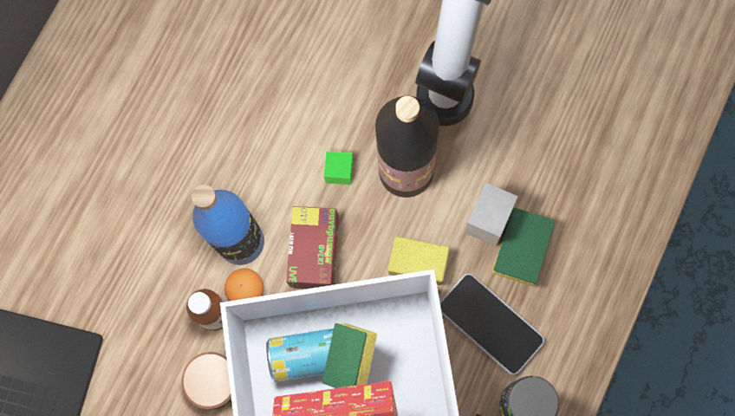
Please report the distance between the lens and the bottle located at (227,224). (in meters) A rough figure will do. About 1.3m.
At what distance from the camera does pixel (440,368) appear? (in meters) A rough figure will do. About 1.5m.
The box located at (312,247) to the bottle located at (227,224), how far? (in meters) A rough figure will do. About 0.2m.
